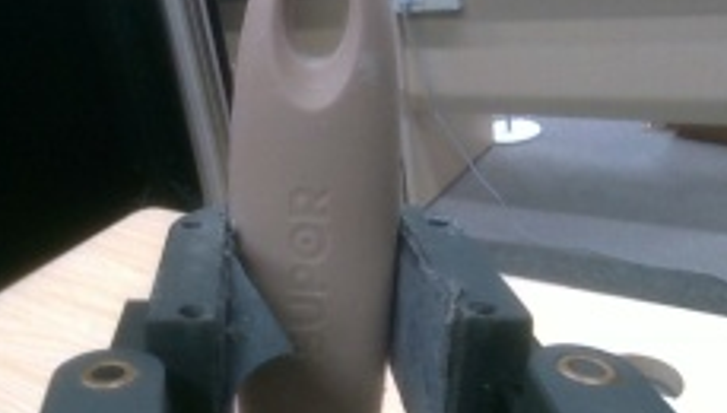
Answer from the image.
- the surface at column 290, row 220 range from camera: 0.09 meters.
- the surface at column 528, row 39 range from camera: 1.68 meters.
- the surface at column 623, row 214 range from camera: 1.89 meters.
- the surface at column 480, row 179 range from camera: 2.12 meters.
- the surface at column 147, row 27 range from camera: 1.57 meters.
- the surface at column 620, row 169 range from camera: 2.09 meters.
